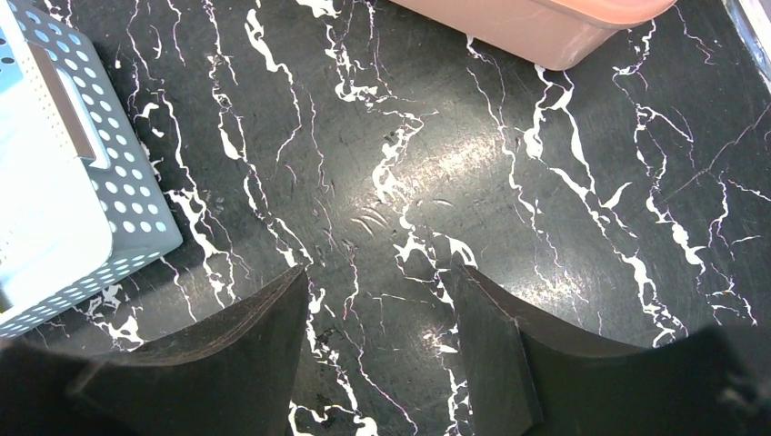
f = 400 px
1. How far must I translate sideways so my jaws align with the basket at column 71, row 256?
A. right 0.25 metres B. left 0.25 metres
B.
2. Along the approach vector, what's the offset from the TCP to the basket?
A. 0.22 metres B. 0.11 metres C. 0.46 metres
B.
